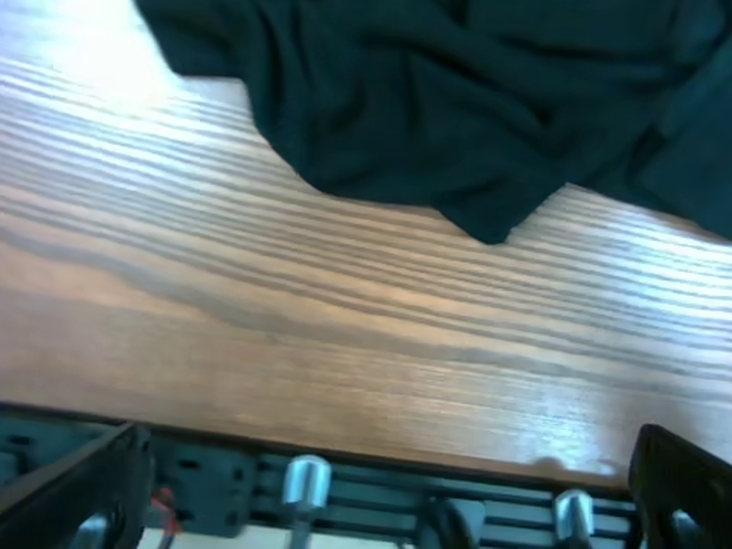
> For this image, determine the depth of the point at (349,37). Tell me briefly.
Around 0.280 metres.
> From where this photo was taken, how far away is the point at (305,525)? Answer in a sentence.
The depth is 0.350 metres.
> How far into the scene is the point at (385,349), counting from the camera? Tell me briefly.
About 0.366 metres.
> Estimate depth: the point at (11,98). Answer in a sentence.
Its depth is about 0.332 metres.
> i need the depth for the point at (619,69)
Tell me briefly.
Maybe 0.313 metres.
